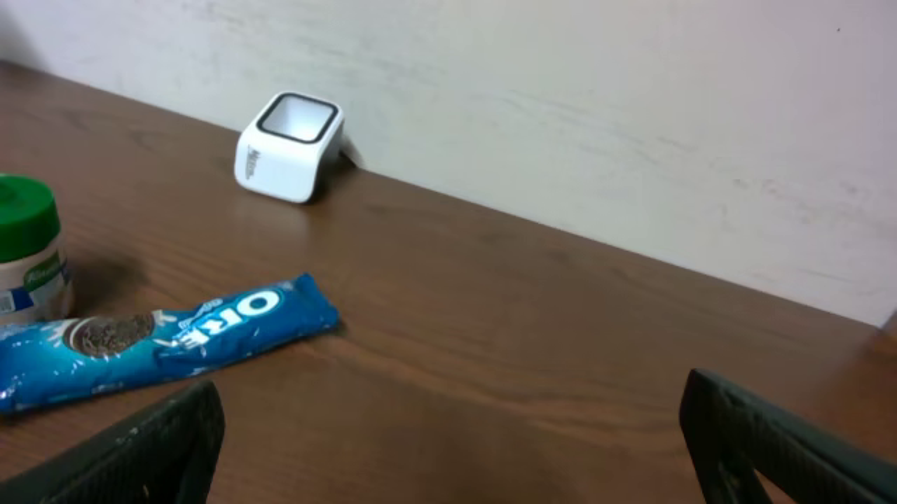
A crop window starts centred on the image; to move it farther from the jar, should it slide left or right?
Answer:
Right.
With pixel rows counted downward from the top edge, which has the larger row number, the green lid or the blue Oreo pack?
Answer:
The blue Oreo pack.
Would tapping the jar from the left move it closer to the middle of the image?
Answer:
Yes.
If the gripper and the green lid were listed in the camera's left-to-right order, would the green lid come first?
Answer:
Yes.
